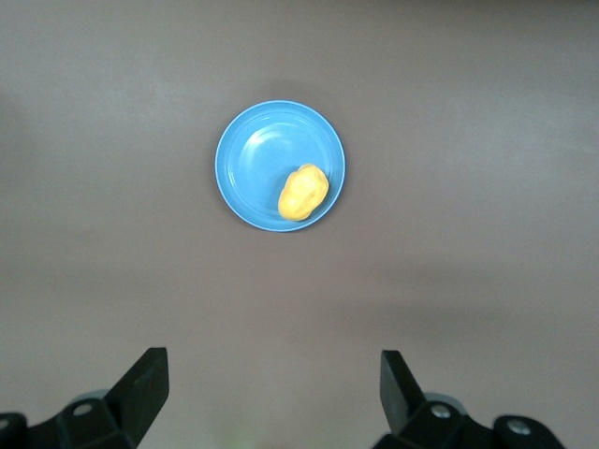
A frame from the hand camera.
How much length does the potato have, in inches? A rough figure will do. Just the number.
4
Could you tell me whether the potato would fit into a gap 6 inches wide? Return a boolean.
true
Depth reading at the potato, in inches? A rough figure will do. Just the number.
21
